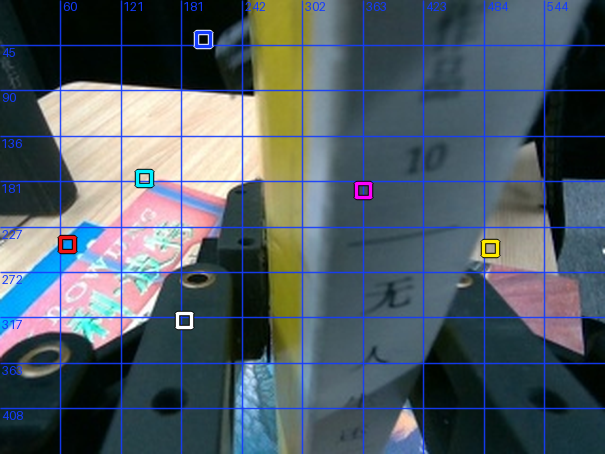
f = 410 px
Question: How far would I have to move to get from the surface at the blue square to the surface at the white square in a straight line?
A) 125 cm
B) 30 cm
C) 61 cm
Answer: A) 125 cm

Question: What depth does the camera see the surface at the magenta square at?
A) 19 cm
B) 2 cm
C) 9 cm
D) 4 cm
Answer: D) 4 cm

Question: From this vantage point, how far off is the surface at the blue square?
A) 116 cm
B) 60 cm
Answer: A) 116 cm

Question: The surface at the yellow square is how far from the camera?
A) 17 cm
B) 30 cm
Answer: B) 30 cm

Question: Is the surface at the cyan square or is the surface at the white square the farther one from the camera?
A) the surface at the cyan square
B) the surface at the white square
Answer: A) the surface at the cyan square

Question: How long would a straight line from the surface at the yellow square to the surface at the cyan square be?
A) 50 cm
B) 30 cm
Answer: B) 30 cm

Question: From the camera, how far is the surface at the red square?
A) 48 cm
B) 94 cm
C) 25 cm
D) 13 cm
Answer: C) 25 cm

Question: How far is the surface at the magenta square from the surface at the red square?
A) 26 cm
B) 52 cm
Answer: A) 26 cm

